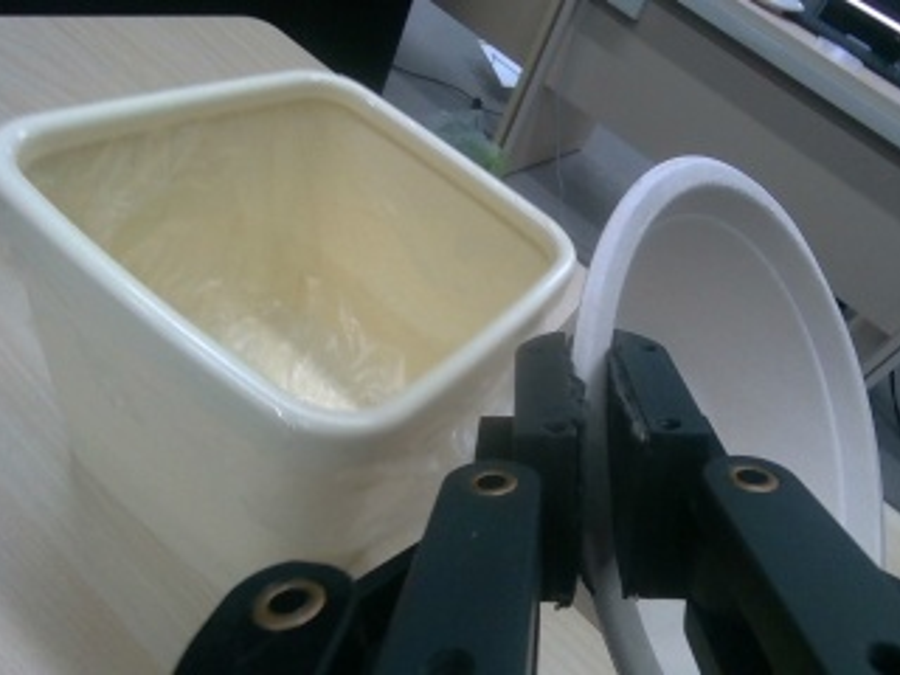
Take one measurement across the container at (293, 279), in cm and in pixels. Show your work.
Physical size ~ 20.4 cm
Edges: (101, 481), (374, 96)
Size in pixels = sqrt((374 - 101)**2 + (481 - 96)**2) = 472 px
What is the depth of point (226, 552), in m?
0.230
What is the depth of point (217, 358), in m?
0.157
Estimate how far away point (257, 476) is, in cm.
17.8
